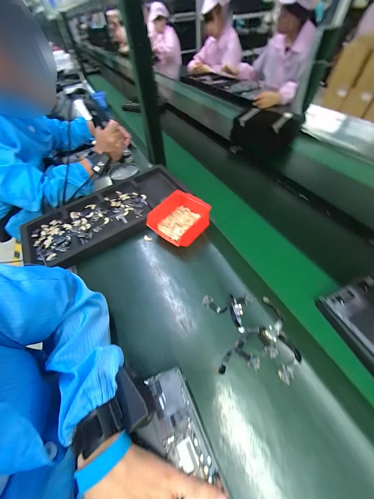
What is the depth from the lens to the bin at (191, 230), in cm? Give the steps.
Edges: (196, 197), (163, 239)
True span across the view: about 14.5 cm
Apparent span = sqrt((196 - 163)^2 + (239 - 197)^2) = 53 px
Focal length: about 180 px
Distance from the camera = focal length * true span / apparent span = 180 * 14.5 / 53 = 49.2 cm
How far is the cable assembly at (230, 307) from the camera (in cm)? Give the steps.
Edges: (202, 298), (244, 330)
True span across the view: about 10.9 cm
Apparent span = sqrt((244 - 202)^2 + (330 - 298)^2) = 53 px
Distance from the camera = focal length * true span / apparent span = 180 * 10.9 / 53 = 37.0 cm
